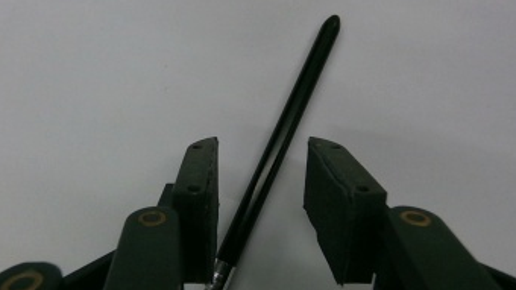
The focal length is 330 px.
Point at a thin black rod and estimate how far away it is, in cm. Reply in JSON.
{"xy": [243, 223], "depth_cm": 11.2}
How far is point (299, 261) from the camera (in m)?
0.109
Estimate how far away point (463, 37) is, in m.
0.128
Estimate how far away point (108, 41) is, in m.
0.133
